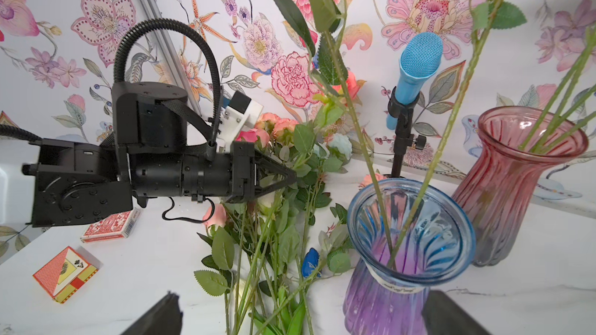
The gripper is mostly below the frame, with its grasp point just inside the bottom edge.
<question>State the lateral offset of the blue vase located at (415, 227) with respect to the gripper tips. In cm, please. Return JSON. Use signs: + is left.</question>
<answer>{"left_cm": -11.3}</answer>
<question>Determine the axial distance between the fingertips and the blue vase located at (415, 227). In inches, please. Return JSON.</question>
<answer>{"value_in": 5.3}</answer>
